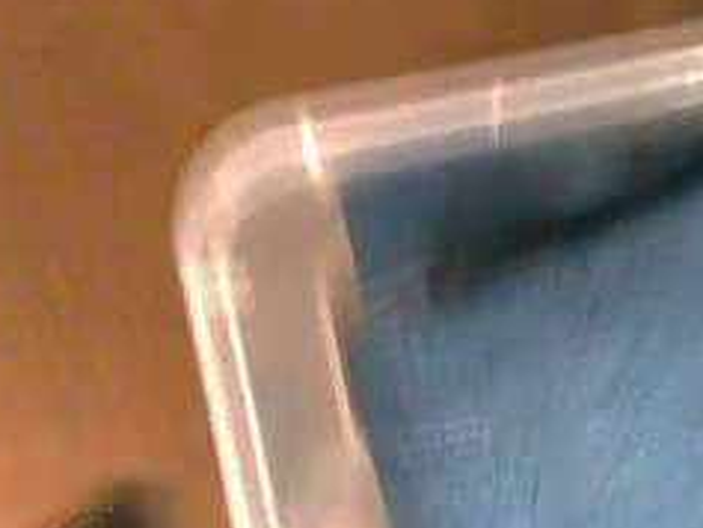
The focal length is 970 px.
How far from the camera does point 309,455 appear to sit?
346 millimetres

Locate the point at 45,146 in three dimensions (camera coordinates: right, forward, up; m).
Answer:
(-0.107, 0.360, 0.043)

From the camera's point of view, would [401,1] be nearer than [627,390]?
No

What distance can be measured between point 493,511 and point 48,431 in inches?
7.44

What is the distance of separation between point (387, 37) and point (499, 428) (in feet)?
0.59

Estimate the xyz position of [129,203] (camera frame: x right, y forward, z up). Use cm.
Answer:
(-7.7, 35.7, 2.2)

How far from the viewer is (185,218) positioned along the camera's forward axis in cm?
35.5

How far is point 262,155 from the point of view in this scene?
0.35 metres

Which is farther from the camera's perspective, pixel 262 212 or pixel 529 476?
pixel 262 212

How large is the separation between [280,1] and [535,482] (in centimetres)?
21.3

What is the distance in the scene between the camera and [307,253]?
350 mm

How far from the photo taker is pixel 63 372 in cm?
35.4

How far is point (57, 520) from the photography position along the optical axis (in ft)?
1.15

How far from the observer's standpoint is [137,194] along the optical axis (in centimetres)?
35.7

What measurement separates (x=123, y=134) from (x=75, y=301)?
0.199 ft

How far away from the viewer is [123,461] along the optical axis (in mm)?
350

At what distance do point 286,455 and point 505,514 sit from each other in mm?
139

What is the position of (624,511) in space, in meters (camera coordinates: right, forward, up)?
(0.062, 0.217, -0.056)

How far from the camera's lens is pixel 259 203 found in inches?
13.90

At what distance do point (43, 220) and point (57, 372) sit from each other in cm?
5.3
